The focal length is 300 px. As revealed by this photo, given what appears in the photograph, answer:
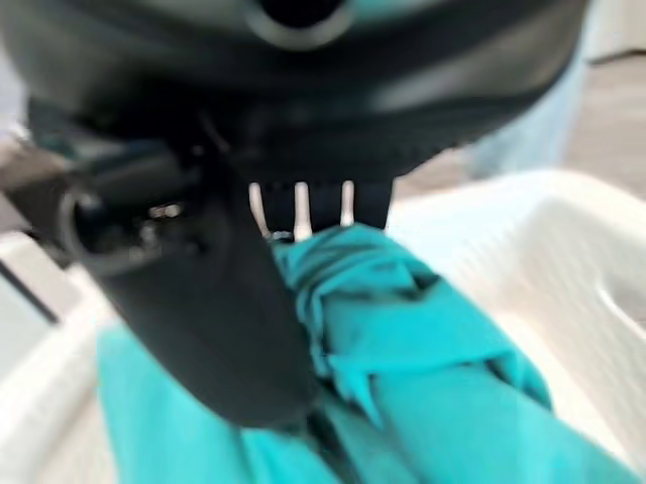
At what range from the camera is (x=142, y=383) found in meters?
0.098

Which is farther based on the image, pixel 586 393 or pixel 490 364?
pixel 586 393

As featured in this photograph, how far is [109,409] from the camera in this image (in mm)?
102

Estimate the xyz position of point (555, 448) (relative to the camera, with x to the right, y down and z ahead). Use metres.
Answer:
(0.056, 0.047, 0.073)

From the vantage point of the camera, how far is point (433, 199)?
0.223 meters

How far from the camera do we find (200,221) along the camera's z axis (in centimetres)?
6.0

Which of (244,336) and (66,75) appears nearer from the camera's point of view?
(66,75)

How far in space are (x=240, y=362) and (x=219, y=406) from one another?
0.043 ft

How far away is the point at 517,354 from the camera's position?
0.083 m

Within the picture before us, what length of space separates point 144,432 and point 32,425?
6.25 inches

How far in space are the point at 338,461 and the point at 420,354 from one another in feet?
0.115

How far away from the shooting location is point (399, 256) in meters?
0.101

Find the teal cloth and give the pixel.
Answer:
(435, 372)

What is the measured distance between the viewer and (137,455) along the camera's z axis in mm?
92

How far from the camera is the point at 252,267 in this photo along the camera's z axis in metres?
0.067

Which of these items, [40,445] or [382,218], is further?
[40,445]

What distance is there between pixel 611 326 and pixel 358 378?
0.651 ft

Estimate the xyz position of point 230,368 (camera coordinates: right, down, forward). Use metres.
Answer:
(-0.021, 0.026, 0.068)
